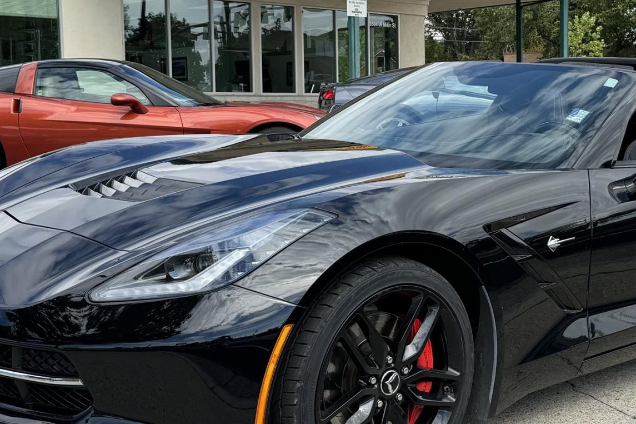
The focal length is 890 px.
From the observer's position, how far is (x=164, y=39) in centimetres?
1789

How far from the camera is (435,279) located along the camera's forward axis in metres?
2.55

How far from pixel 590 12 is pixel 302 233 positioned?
51314 millimetres

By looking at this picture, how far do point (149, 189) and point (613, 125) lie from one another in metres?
1.69

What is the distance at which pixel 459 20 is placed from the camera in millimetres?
61903

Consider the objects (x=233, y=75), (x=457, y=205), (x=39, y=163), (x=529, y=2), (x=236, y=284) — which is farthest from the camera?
(x=529, y=2)

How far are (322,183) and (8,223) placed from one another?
101cm

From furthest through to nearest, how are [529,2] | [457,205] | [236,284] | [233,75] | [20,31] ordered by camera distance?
1. [529,2]
2. [233,75]
3. [20,31]
4. [457,205]
5. [236,284]

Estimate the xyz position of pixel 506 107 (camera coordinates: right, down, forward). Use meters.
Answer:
(0.73, -0.40, 3.36)

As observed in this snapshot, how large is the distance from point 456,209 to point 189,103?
632cm

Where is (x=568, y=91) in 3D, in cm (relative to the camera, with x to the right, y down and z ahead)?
(97, -47, 336)

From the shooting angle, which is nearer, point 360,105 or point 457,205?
point 457,205

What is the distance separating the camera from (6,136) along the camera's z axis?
8.82 metres

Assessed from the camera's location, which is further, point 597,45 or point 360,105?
point 597,45

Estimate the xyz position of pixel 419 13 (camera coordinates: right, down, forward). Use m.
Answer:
(2.67, -5.25, 23.03)

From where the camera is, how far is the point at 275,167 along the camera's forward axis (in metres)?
2.85

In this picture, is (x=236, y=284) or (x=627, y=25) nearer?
(x=236, y=284)

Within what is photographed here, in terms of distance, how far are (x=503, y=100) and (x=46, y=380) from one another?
6.44ft

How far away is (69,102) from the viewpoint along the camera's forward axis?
8.78 meters

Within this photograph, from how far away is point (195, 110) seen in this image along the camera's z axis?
337 inches

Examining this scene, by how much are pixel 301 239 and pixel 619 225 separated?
124cm

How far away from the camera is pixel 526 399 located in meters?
3.39

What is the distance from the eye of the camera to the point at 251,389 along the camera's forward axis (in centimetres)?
224
